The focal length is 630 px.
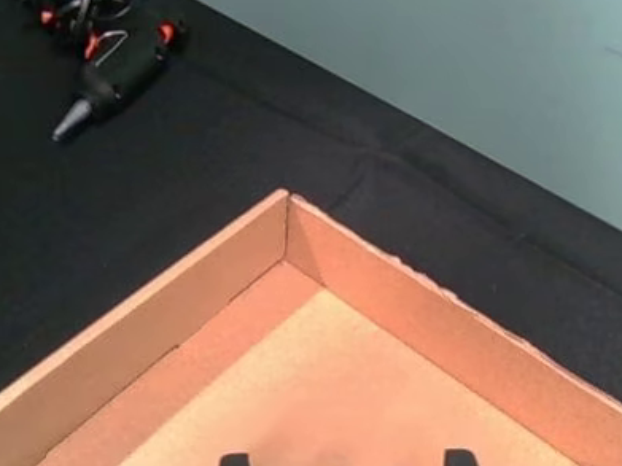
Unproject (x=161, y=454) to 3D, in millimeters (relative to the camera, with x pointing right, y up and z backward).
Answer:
(-54, -79, -219)

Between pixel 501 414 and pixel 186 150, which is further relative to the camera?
pixel 186 150

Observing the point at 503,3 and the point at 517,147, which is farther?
the point at 517,147

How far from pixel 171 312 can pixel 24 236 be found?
9.7 cm

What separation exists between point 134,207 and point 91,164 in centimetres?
3.9

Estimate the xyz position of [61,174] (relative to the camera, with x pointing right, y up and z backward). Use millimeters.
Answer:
(-126, 29, -314)

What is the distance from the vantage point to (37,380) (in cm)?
19.3

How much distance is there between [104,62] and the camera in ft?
1.13

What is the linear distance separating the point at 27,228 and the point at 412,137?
207 mm

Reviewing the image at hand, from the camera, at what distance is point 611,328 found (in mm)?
280

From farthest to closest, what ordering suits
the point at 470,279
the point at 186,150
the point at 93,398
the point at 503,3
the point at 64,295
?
the point at 503,3, the point at 186,150, the point at 470,279, the point at 64,295, the point at 93,398

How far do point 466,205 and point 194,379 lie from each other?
0.543ft

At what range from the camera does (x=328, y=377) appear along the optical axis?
0.810 ft

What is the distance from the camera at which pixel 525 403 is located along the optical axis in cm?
23.3

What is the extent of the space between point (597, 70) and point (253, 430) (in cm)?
48.4

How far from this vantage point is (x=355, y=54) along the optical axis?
0.75 meters

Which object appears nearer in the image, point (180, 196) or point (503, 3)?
point (180, 196)

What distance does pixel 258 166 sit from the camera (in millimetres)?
331

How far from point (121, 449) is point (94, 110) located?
0.19 metres

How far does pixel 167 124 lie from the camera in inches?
13.69

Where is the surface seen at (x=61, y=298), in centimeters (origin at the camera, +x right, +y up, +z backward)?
(-10.6, -2.8, -26.4)

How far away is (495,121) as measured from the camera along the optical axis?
2.183 feet

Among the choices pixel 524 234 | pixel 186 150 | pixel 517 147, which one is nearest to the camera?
pixel 524 234
